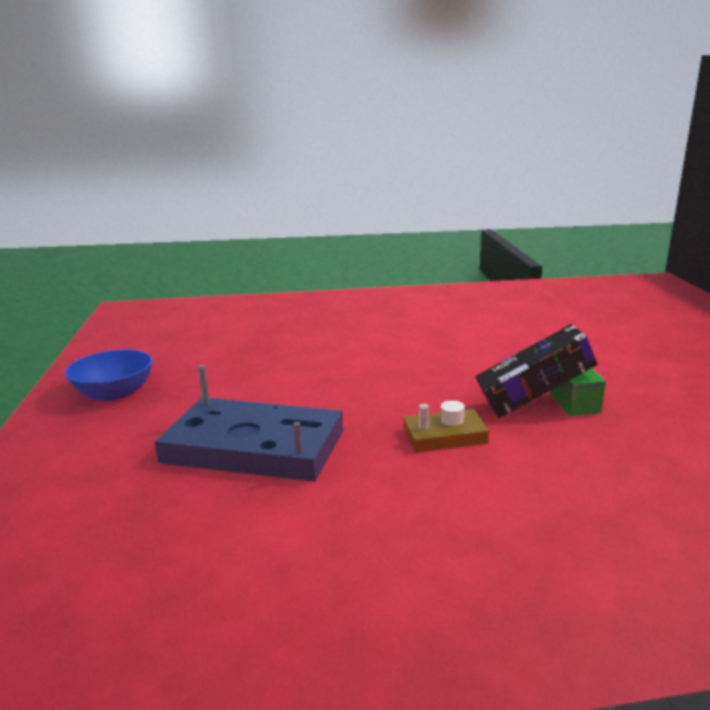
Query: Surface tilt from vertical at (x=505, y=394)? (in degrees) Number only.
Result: 0
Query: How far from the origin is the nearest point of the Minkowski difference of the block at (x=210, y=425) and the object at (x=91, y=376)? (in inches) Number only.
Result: 4.0
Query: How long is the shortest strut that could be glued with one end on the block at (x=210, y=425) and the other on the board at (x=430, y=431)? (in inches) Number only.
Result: 2.9
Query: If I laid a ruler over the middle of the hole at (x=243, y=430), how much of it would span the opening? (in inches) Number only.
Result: 1.4
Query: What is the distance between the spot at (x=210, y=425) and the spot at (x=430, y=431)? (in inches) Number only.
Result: 9.9
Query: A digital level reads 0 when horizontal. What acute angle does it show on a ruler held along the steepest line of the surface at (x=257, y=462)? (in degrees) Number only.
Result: 90
